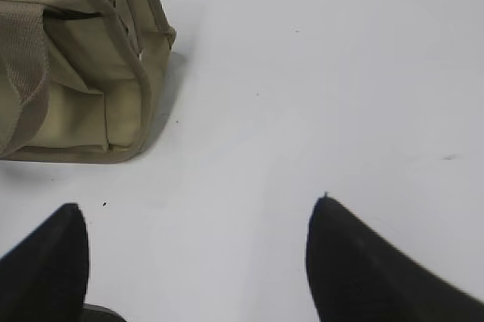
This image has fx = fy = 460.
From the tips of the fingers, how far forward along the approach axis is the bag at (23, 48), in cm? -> Roughly 21 centimetres ahead of the tips.
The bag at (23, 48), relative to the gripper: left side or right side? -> It's left for the bag at (23, 48).
